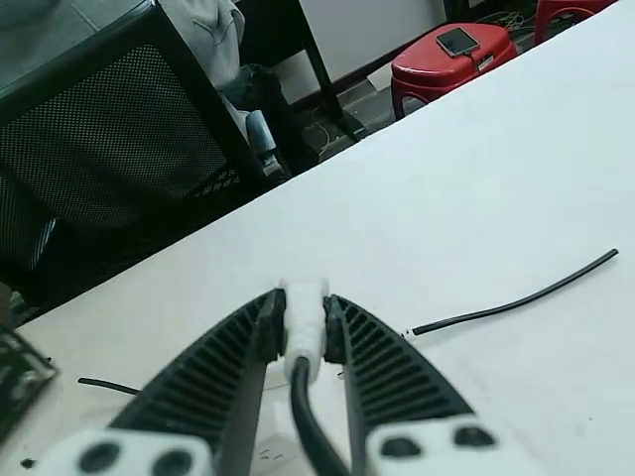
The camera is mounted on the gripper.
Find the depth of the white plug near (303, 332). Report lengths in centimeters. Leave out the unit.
12.3

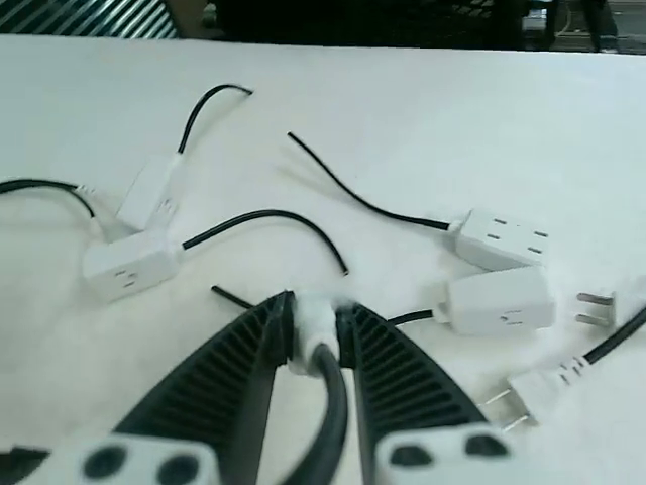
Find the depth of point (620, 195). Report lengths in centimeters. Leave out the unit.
27.1

